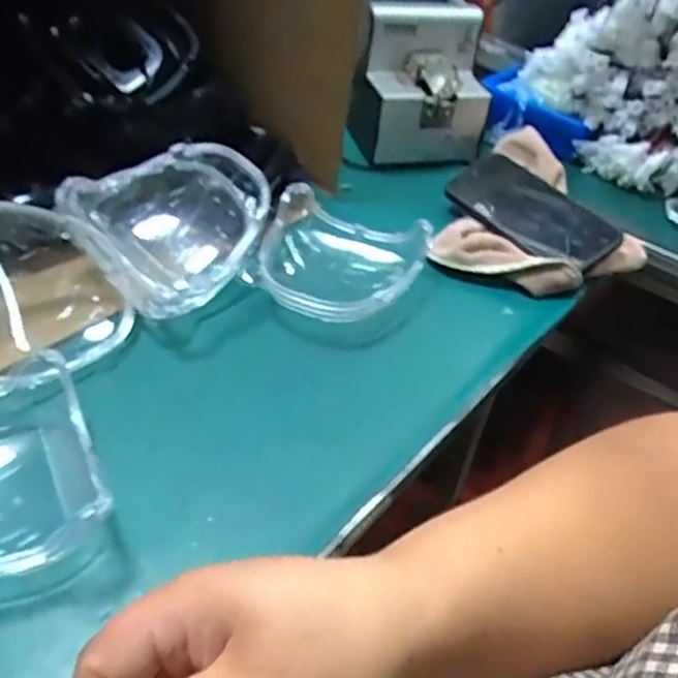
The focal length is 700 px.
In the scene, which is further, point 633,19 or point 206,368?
point 633,19

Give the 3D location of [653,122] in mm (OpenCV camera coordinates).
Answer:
(331, -228, 735)

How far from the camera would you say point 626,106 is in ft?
2.395

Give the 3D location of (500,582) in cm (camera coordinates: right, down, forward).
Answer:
(6.2, 9.3, 26.8)

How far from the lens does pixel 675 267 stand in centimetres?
67.9

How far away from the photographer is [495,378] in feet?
1.764

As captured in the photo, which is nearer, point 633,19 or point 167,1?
point 167,1

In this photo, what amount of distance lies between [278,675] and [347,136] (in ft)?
2.221

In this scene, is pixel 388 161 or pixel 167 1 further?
pixel 388 161

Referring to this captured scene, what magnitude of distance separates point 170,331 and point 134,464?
0.421ft

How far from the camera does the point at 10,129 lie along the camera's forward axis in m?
0.581

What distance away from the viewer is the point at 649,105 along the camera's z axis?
72.6 centimetres

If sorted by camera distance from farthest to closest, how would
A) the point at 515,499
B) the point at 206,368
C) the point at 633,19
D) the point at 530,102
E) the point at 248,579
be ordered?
the point at 530,102 → the point at 633,19 → the point at 206,368 → the point at 515,499 → the point at 248,579

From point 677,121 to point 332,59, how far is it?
1.227 ft

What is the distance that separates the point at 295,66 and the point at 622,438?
44.8 cm

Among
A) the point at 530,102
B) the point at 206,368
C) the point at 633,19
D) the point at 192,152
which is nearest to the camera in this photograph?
the point at 206,368

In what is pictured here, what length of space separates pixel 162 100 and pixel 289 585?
0.476m

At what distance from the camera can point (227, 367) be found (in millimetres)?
519

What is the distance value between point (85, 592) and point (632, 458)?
29.8cm

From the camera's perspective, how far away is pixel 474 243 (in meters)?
0.619

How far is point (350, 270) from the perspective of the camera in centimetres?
60.5

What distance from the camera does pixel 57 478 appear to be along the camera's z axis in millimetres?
435

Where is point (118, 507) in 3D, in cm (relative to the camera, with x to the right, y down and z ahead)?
(-13.4, 10.3, 42.5)
